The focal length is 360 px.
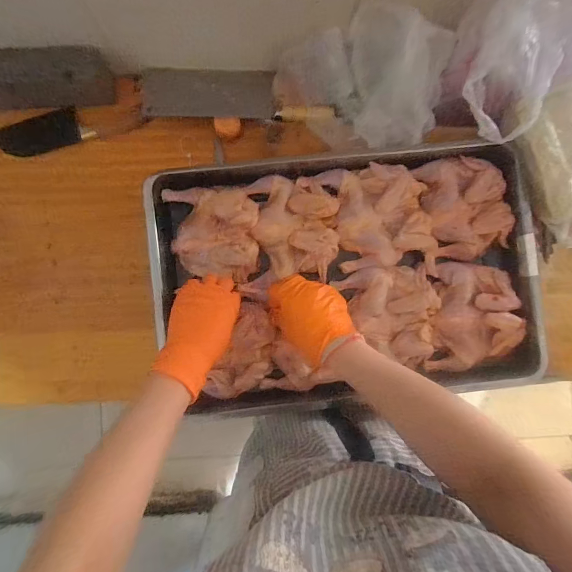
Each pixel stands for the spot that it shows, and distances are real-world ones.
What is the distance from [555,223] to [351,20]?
471mm

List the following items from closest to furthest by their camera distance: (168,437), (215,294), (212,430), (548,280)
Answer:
(168,437)
(215,294)
(548,280)
(212,430)

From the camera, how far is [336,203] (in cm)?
57.7

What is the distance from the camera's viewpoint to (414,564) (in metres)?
0.251

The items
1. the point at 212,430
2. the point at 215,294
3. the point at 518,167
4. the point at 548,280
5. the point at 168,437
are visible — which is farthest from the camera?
the point at 212,430

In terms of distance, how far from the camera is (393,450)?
46.9 centimetres

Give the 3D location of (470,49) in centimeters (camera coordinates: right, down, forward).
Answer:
(28.0, -36.0, 55.3)

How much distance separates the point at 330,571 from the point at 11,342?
2.093ft

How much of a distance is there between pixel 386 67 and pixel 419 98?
8.0cm

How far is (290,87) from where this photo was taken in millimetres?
665

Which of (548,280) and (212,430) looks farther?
(212,430)

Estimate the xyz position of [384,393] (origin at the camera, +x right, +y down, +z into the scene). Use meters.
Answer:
(0.111, 0.121, 0.411)

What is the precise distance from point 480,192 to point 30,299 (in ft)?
2.570

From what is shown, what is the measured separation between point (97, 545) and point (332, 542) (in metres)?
0.192

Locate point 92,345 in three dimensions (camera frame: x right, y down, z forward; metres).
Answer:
(-0.354, 0.109, 0.667)

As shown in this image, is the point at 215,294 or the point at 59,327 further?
the point at 59,327

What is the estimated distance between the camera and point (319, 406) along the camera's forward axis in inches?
23.07

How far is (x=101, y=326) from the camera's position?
2.206ft

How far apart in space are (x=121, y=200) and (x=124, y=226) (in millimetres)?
49

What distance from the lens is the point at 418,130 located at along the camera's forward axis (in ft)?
1.783

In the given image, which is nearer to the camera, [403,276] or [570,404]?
[403,276]

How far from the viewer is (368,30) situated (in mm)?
553

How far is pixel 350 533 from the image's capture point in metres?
0.322
